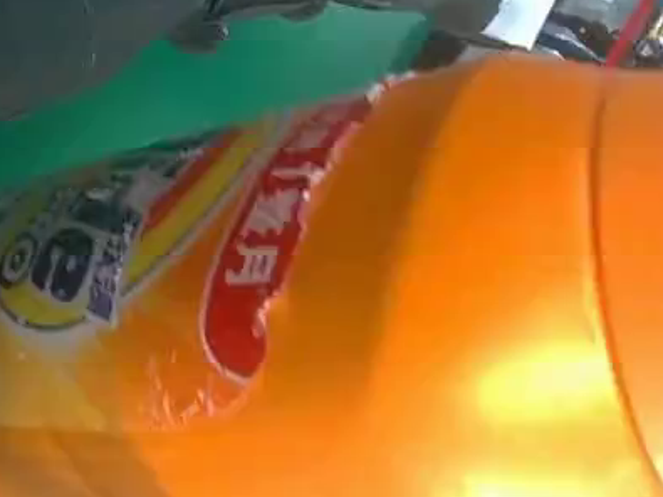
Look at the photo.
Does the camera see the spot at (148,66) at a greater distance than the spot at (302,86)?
nope
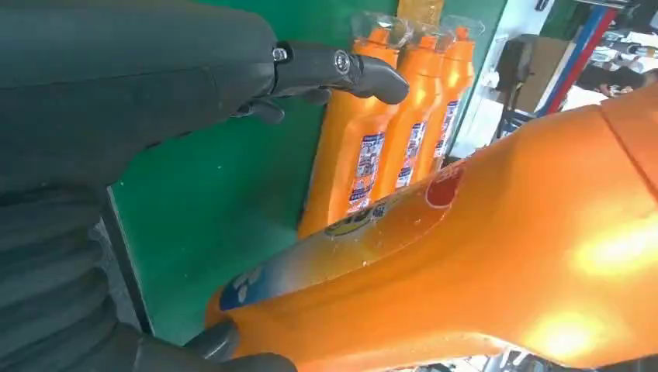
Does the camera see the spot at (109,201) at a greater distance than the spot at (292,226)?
nope
